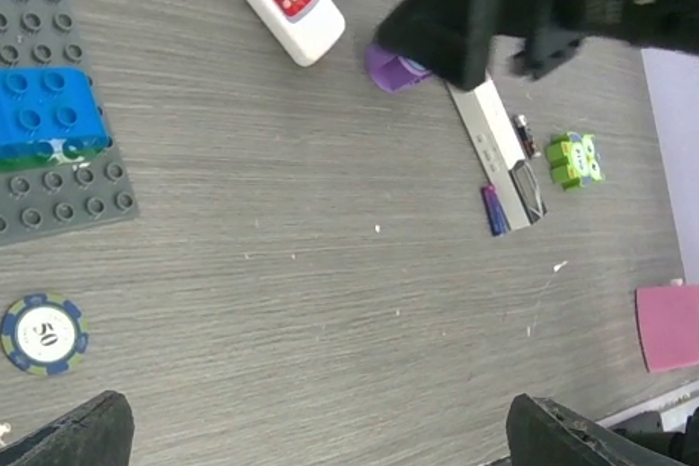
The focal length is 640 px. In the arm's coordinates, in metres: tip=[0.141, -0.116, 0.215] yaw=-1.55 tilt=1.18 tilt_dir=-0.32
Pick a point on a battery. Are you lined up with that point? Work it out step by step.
Battery: at (491, 207)
Where the gripper would land if lowered vertically: (62, 427)
Offset right in the image ≈ 0.335 m
Offset up in the image ≈ 0.194 m
Image right, in the arm's axes = (cos(yaw), sin(yaw)) = (cos(-1.55), sin(-1.55)) = (0.021, -1.000)
Image up, in the arm's axes = (-sin(yaw), cos(yaw)) = (1.000, 0.021)
Move = offset right * image right + offset up * image up = 0.335 * (0.021, -1.000) + 0.194 * (1.000, 0.021) = (0.201, -0.331) m
New position = tip + move = (0.141, -0.116) + (0.201, -0.331) = (0.342, -0.447) m
Length of the move = sqrt(0.201^2 + (-0.331)^2) = 0.387 m
Lined up (within 0.02 m)? 0.387 >= 0.02, so no
